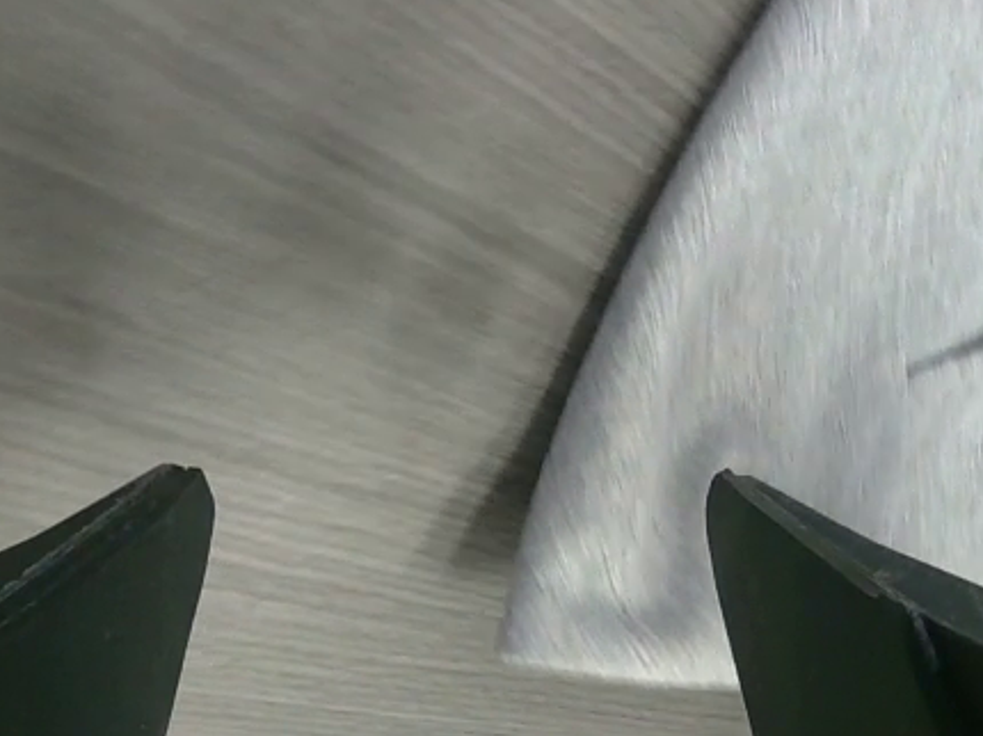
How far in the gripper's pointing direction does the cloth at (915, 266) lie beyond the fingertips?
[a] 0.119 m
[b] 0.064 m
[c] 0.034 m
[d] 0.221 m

[a]

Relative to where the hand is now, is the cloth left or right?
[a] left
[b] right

[b]

